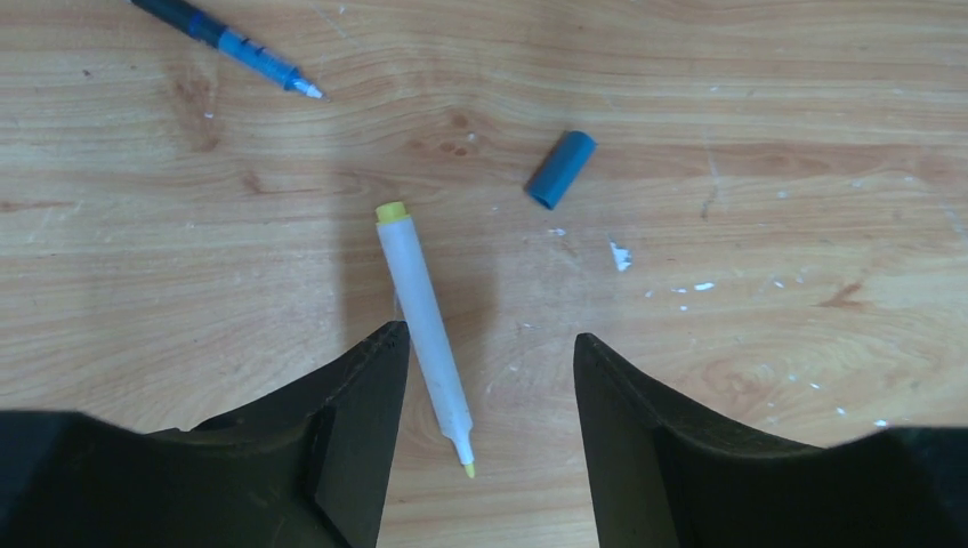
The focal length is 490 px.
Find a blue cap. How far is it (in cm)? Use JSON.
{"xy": [570, 156], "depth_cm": 18.7}
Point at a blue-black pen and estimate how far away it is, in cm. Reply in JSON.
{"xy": [207, 27], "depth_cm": 16.0}
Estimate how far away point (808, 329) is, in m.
0.227
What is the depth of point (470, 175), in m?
0.189
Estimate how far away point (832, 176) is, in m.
0.221
